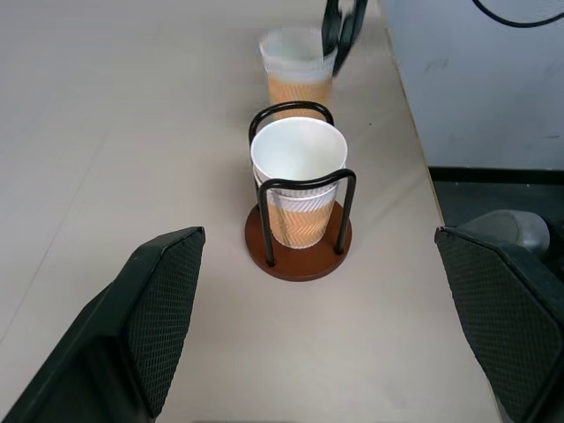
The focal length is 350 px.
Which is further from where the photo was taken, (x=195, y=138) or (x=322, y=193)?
(x=195, y=138)

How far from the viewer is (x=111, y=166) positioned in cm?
39.2

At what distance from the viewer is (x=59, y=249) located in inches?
13.00

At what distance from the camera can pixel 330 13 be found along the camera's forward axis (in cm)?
30.3

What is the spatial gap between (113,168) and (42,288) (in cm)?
14.7

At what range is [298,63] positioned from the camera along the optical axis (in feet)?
1.004

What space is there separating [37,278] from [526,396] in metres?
0.369

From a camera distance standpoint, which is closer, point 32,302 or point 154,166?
point 32,302

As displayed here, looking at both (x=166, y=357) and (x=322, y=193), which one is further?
(x=322, y=193)

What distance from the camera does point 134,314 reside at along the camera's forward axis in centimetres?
6.2

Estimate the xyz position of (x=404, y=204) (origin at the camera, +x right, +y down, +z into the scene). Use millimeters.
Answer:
(123, -8, 347)

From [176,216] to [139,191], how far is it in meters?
0.057

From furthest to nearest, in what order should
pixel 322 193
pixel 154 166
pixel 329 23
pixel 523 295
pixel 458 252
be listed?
pixel 154 166
pixel 329 23
pixel 322 193
pixel 458 252
pixel 523 295

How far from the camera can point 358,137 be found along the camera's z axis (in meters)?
0.407

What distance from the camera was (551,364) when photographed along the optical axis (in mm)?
60

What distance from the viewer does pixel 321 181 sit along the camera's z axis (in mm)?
223

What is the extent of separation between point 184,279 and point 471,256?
7.2 centimetres

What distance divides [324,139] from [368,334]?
6.34 inches

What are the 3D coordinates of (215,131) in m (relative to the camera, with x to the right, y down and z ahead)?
(-0.081, -0.097, 0.417)

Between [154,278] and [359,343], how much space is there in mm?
239

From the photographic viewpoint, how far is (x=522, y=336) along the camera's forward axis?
6.7 centimetres

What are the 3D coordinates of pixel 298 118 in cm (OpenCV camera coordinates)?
(1.2, -7.4, 27.3)

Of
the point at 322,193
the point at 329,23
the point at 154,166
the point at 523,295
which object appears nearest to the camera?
the point at 523,295
